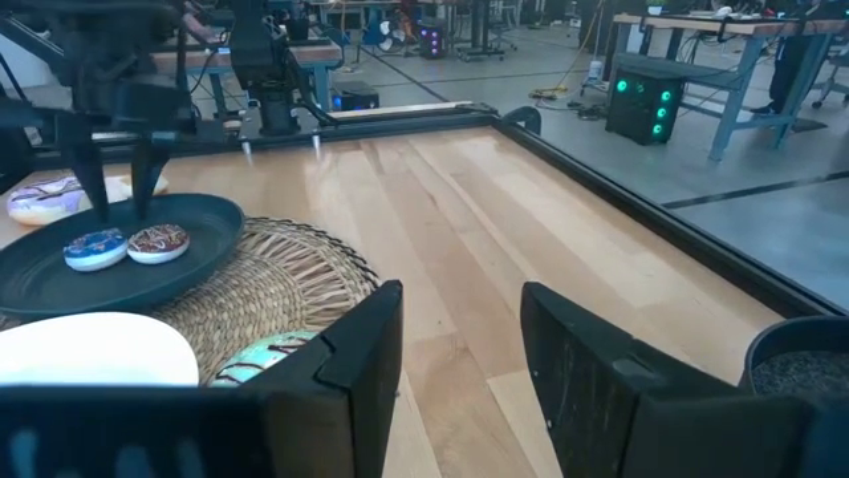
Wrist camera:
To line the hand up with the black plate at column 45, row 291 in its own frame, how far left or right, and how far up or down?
31 centimeters left / 10 centimeters down
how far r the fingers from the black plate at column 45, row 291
Roughly 38 centimeters
